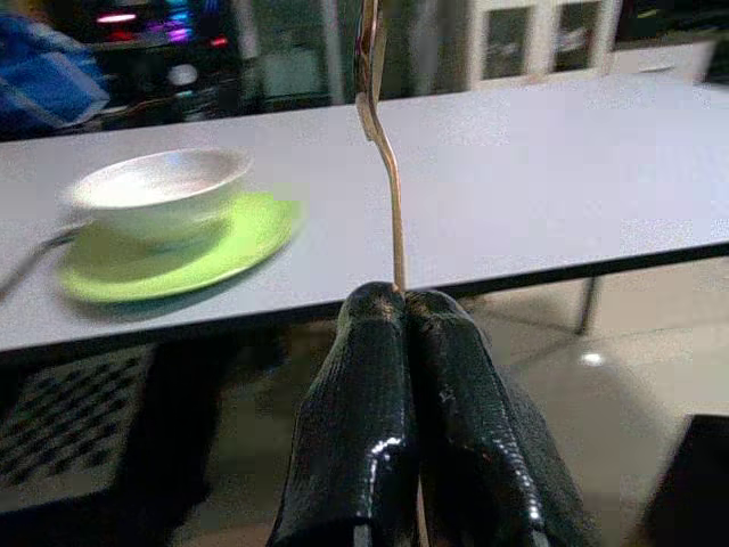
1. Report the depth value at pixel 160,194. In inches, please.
It's 17.4 in away.
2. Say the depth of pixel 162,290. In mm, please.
336 mm or so.
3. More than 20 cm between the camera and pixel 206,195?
Yep
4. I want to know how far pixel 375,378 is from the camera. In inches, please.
Estimated at 2.4 in.
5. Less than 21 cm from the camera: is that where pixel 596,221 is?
Nope
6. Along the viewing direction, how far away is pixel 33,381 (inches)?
Close to 37.5 in.
